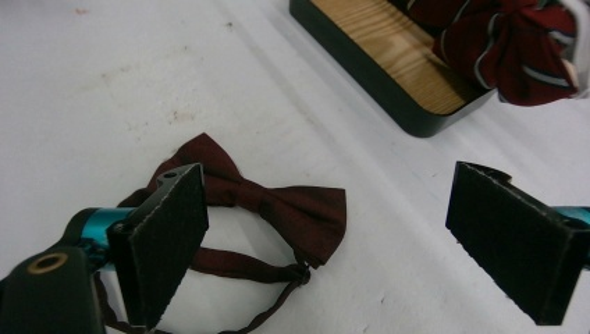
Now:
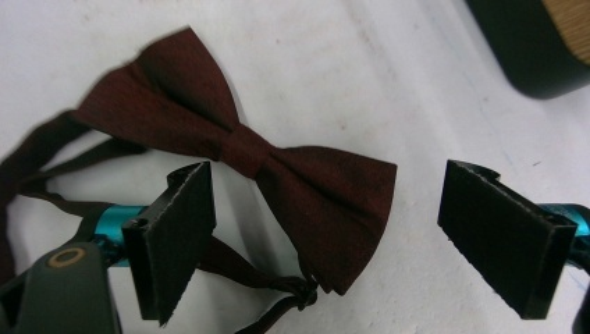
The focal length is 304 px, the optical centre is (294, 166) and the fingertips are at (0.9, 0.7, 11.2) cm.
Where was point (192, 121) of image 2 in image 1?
[216, 182]
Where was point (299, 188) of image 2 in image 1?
[286, 208]
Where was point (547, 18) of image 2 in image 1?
[404, 92]
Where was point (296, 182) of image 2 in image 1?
[284, 205]
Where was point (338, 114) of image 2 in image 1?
[303, 168]
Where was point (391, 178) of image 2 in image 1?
[343, 198]
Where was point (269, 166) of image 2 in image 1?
[265, 199]
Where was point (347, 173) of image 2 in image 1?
[314, 197]
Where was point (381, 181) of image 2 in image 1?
[336, 200]
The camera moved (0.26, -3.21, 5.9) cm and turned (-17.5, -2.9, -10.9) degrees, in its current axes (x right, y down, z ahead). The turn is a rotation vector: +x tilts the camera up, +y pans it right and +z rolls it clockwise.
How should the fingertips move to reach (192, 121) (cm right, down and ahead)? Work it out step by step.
In image 1: (216, 182)
Lens distortion: small
Without the rotation = (216, 182) rotated by (17.5, 2.9, 10.9) degrees = (237, 74)
Parallax in y = 74 - 121 = -47 px
Pixels from centre = 74 - 166 = -92 px
Depth = (focal length * move down - pixels from centre * move ahead) / parallax = (304 * (-3.21) - (-92) * 5.9) / (-47) = (-975.84 - (-542.8)) / (-47) = -433.04 / (-47) = 9.2 cm
Right of the camera = (x - centre x) * depth / focal length = (192 - 294) * 9.2 / 304 = -3.1 cm
Down from the camera = (y - centre y) * depth / focal length = (121 - 166) * 9.2 / 304 = -1.4 cm
From the fingertips = (right, down, depth) - fingertips = (-3.1, -1.4, 9.2) - (0.9, 0.7, 11.2) = (-4.0, -2.1, -2.0) cm
Between the fingers? no
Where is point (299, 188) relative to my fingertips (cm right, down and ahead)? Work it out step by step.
In image 1: (286, 208)
Lens distortion: small
Without the rotation = (286, 208) rotated by (17.5, 2.9, 10.9) degrees = (302, 114)
Parallax in y = 114 - 188 = -74 px
Pixels from centre = 114 - 166 = -52 px
Depth = (focal length * move down - pixels from centre * move ahead) / parallax = (304 * (-3.21) - (-52) * 5.9) / (-74) = (-975.84 - (-306.8)) / (-74) = -669.04 / (-74) = 9.0 cm
Right of the camera = (x - centre x) * depth / focal length = (299 - 294) * 9.0 / 304 = 0.1 cm
Down from the camera = (y - centre y) * depth / focal length = (188 - 166) * 9.0 / 304 = 0.7 cm
From the fingertips = (right, down, depth) - fingertips = (0.1, 0.7, 9.0) - (0.9, 0.7, 11.2) = (-0.8, 0.0, -2.2) cm
Between the fingers? yes
